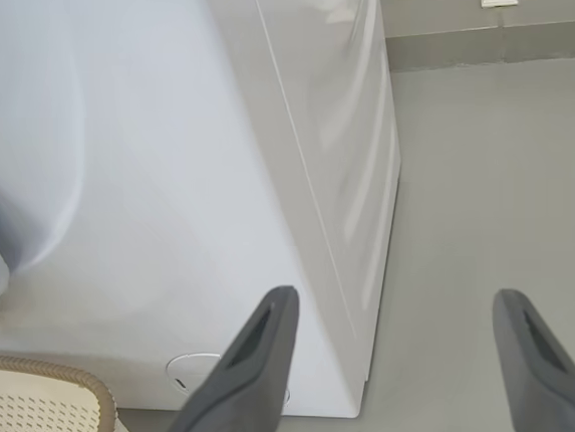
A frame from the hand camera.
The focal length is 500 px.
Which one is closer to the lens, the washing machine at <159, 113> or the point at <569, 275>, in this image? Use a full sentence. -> Looking at the washing machine at <159, 113> and the point at <569, 275>, the camera sits closer to the washing machine at <159, 113>.
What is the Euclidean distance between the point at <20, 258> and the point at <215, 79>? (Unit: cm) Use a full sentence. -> The point at <20, 258> and the point at <215, 79> are 22.1 cm apart.
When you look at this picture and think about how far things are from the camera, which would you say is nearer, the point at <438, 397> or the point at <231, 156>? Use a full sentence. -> Of the two, the point at <438, 397> and the point at <231, 156>, the one nearest the camera is the point at <231, 156>.
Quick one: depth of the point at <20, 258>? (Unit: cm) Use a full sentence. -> The point at <20, 258> lies at roughly 35.9 cm from the camera.
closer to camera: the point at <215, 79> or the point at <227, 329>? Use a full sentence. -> Comparing the point at <215, 79> with the point at <227, 329>, the nearer to the camera is the point at <215, 79>.
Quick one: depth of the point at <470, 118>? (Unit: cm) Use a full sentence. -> The range from the camera to the point at <470, 118> is 71.7 cm.
